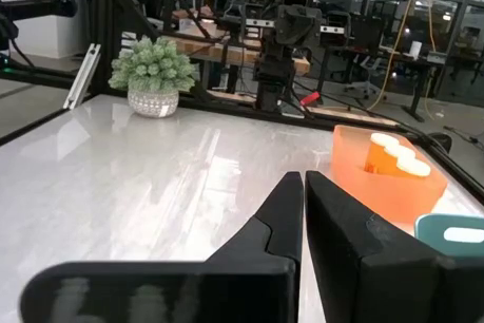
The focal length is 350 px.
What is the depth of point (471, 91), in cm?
437.2
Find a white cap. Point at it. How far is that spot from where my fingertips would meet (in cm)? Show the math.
Where the fingertips would meet: pixel (307, 189), depth ≈ 10.9 cm
White cap: pixel (410, 165), depth ≈ 49.7 cm
Forward = object depth - fingertip depth = 49.7 - 10.9 = 38.8 cm
Right of the fingertips ≈ 18.6 cm
Down from the fingertips ≈ 3.1 cm
Straight-line distance = √(forward² + right² + down²) = √(38.8² + 18.6² + 3.1²) = 43.1 cm
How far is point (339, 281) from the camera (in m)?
0.07
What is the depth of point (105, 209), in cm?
37.1
